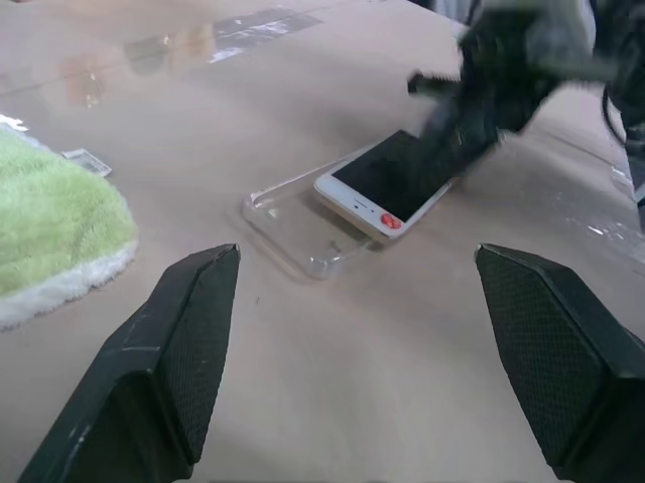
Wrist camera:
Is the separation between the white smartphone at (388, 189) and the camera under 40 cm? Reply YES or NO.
YES.
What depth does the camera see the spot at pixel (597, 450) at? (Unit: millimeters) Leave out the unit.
62
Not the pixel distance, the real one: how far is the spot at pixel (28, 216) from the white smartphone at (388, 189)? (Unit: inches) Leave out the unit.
6.5
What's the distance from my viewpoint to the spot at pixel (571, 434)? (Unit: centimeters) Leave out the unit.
6.5
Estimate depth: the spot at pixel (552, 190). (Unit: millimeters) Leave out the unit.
286
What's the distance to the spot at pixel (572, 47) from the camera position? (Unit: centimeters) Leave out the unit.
18.8
